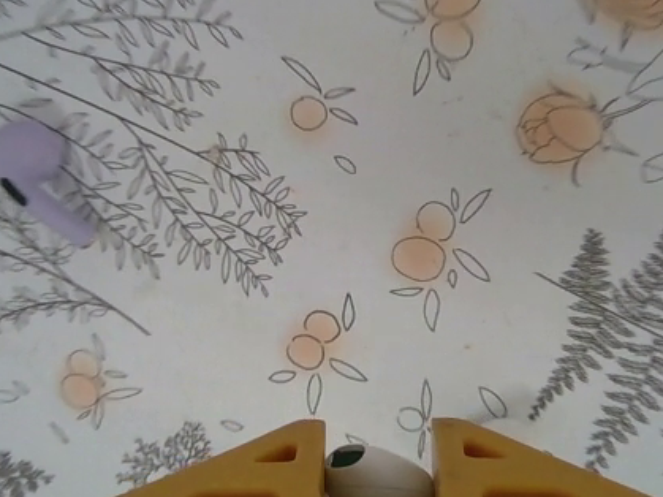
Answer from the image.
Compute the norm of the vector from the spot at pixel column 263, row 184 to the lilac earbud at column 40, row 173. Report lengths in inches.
around 2.0in
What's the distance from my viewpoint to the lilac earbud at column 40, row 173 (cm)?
around 15.0cm
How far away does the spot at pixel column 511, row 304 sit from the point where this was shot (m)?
around 0.149m
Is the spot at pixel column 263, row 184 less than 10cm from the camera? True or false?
false
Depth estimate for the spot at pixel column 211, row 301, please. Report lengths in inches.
around 6.3in
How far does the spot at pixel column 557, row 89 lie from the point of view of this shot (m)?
around 0.137m
